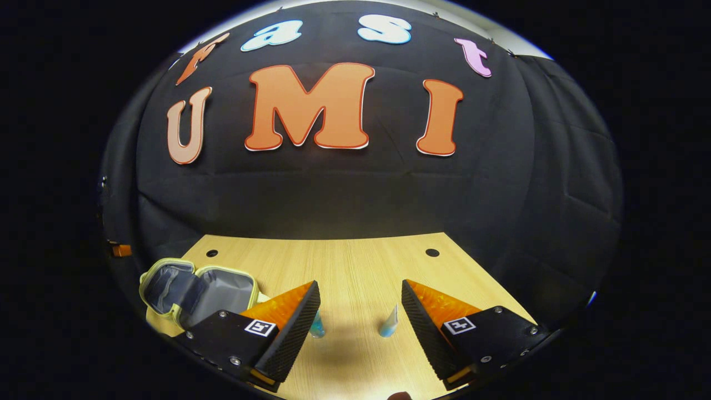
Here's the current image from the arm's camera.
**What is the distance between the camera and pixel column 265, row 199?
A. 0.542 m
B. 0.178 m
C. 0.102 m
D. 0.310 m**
A

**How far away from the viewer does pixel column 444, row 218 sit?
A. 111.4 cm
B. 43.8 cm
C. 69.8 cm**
C

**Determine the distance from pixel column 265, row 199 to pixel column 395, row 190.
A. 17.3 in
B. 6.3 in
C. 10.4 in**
A

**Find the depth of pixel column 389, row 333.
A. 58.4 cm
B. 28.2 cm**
B

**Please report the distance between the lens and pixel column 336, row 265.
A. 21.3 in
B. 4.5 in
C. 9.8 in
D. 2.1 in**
A

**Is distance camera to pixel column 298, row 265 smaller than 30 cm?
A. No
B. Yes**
A

